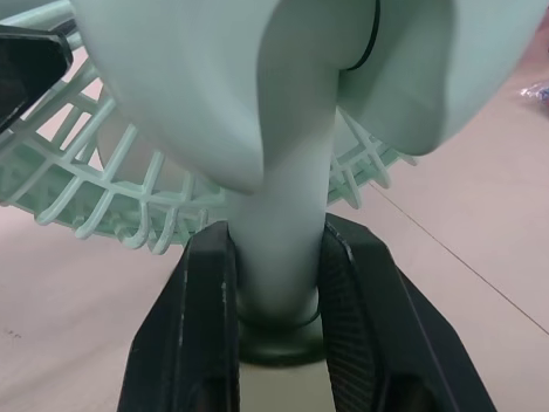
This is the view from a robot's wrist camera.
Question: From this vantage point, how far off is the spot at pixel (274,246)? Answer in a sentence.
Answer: The range from the camera to the spot at pixel (274,246) is 0.078 m.

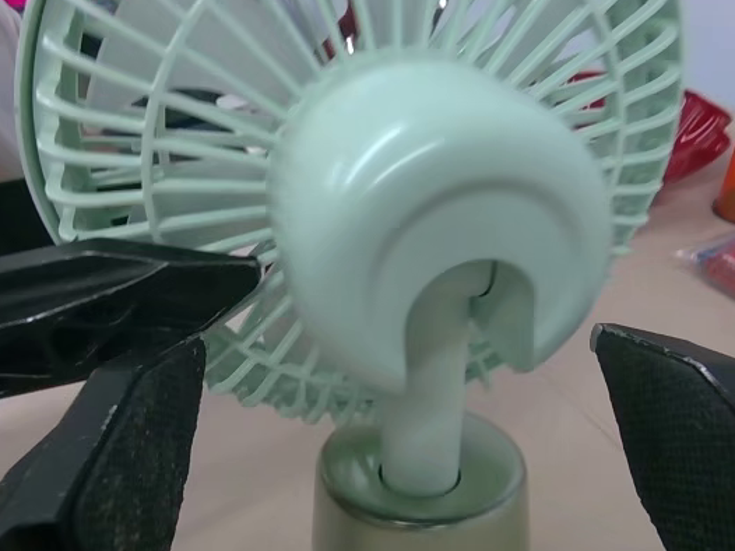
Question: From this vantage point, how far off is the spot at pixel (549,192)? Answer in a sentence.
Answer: The range from the camera to the spot at pixel (549,192) is 0.083 m.

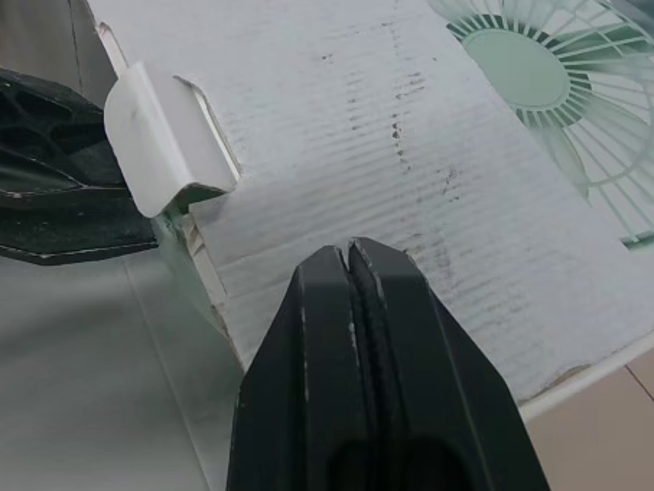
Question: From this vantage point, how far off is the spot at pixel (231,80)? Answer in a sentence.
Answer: The range from the camera to the spot at pixel (231,80) is 0.118 m.

